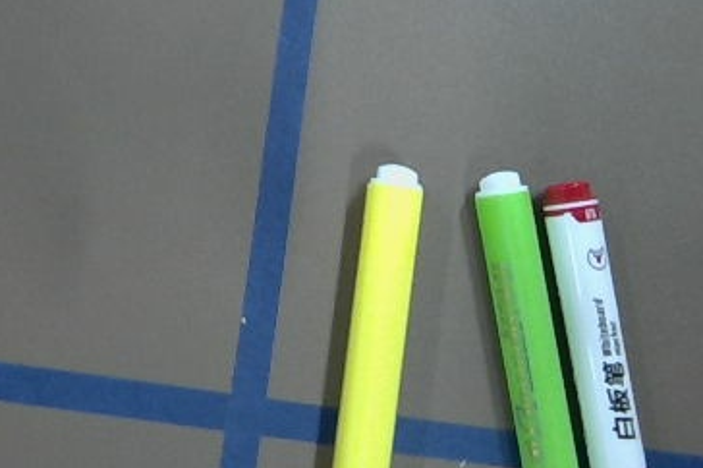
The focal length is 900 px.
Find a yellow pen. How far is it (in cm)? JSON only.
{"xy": [393, 196], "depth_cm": 25.0}
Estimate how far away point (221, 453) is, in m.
0.247
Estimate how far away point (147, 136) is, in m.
0.258
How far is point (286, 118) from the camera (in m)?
0.263
